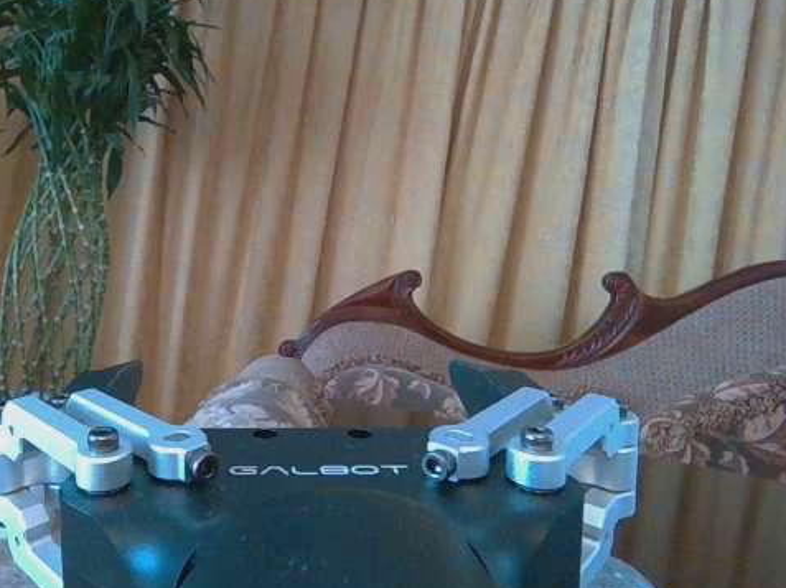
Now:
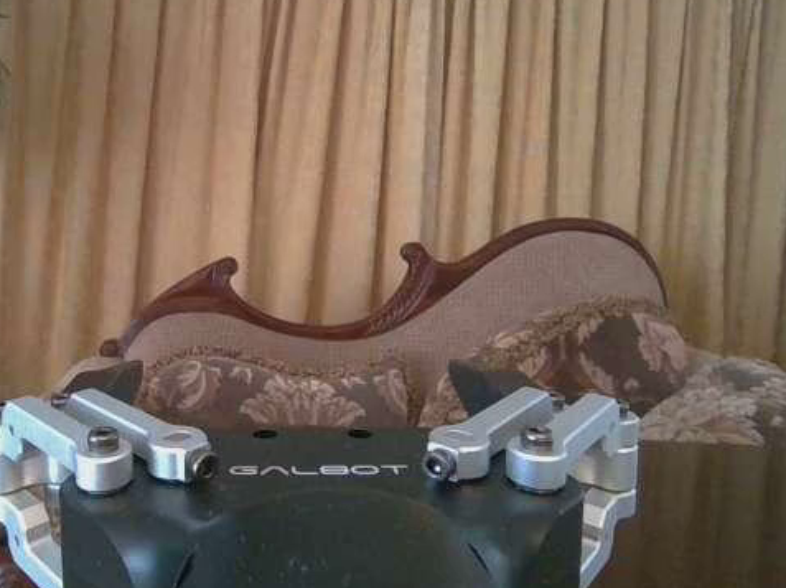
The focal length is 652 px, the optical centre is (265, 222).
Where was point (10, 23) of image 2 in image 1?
[219, 35]
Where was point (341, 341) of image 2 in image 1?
[527, 369]
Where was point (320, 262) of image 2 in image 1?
[507, 287]
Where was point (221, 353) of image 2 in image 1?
[399, 365]
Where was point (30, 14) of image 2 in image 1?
[236, 28]
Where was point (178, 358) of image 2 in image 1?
[356, 364]
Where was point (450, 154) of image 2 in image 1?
[667, 180]
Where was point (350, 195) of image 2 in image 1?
[545, 218]
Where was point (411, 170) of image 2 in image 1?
[618, 196]
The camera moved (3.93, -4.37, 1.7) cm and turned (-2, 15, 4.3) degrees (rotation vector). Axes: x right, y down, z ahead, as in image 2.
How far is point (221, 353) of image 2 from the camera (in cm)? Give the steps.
Match in image 1: (399, 365)
Lens distortion: small
Corrected for the turn = (399, 365) rotated by (2, -15, -4.3) degrees = (235, 335)
Shift in y = 335 - 353 = -18 px
Pixels from centre = 335 - 222 = 113 px
Depth = (focal length * move down - pixels from centre * move ahead) / shift = (652 * (-4.37) - 113 * 1.7) / (-18) = (-2849.24 - 192.1) / (-18) = -3041.34 / (-18) = 169.0 cm
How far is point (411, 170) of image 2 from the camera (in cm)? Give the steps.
Match in image 1: (618, 196)
Lens distortion: small
Corrected for the turn = (618, 196) rotated by (2, -15, -4.3) degrees = (418, 159)
Shift in y = 159 - 170 = -11 px
Pixels from centre = 159 - 222 = -63 px
Depth = (focal length * move down - pixels from centre * move ahead) / shift = (652 * (-4.37) - (-63) * 1.7) / (-11) = (-2849.24 - (-107.1)) / (-11) = -2742.14 / (-11) = 249.3 cm
